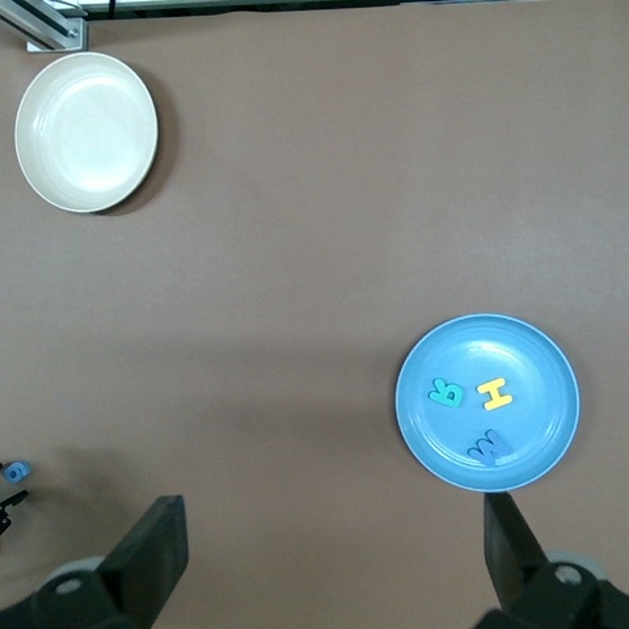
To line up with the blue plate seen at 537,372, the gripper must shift right.
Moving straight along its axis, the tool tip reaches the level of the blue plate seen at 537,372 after 39.1 cm.
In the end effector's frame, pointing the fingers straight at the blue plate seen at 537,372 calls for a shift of 20.0 cm to the right and 4.8 cm down.
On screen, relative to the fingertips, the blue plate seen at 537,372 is higher.
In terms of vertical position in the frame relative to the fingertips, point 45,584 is further down.
